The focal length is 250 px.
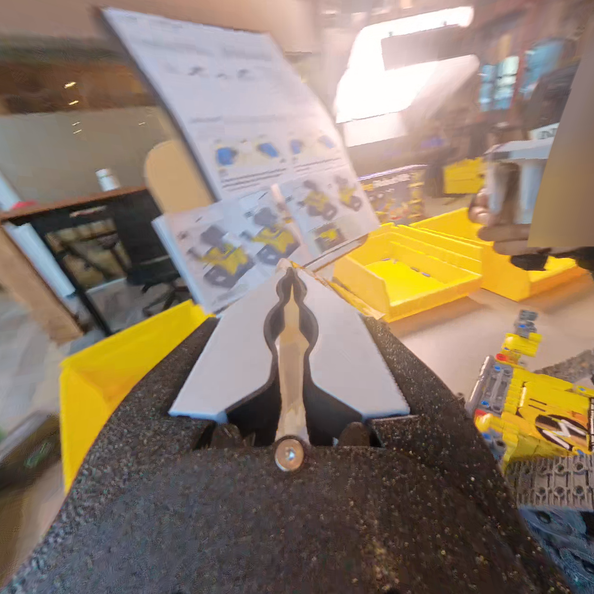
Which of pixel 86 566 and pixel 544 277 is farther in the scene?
pixel 544 277

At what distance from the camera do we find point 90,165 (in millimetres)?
2832

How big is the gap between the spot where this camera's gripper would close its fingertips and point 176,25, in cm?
50.5

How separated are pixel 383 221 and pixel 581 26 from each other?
6.047 metres

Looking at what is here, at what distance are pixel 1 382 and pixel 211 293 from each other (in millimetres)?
2529

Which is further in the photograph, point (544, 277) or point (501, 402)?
point (544, 277)

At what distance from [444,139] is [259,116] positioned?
557mm

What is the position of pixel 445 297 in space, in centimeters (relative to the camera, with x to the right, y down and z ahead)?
(28.2, 0.1, 47.5)

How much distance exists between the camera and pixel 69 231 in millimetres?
3428

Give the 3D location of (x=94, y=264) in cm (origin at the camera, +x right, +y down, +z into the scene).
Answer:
(-264.3, -42.2, 325.3)

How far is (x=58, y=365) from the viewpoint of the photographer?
71.45 inches

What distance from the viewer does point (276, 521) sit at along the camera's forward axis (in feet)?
0.142

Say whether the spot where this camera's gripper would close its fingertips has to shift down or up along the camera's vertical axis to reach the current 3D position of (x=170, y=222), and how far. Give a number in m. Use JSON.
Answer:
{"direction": "up", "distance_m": 0.072}

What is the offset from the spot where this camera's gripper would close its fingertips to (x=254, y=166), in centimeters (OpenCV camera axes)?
(-6.2, -17.7, 21.3)

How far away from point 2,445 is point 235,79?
611 millimetres

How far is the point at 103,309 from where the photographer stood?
2533mm

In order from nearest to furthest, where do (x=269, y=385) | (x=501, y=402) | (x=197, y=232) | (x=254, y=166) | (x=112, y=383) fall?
(x=269, y=385) → (x=501, y=402) → (x=197, y=232) → (x=254, y=166) → (x=112, y=383)

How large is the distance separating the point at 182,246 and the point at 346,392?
28.4 centimetres

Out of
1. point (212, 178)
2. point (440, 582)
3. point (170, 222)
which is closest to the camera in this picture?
point (440, 582)

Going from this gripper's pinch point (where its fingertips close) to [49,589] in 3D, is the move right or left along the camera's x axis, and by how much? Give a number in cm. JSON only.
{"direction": "left", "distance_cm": 3.7}

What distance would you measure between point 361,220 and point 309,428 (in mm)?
349

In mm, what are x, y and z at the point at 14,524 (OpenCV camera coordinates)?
(-328, 265, 290)

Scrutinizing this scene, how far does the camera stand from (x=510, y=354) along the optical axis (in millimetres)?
248

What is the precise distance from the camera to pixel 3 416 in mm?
1461

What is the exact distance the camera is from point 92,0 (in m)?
2.325

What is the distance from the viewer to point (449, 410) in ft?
0.214

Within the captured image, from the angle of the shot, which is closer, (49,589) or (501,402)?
(49,589)
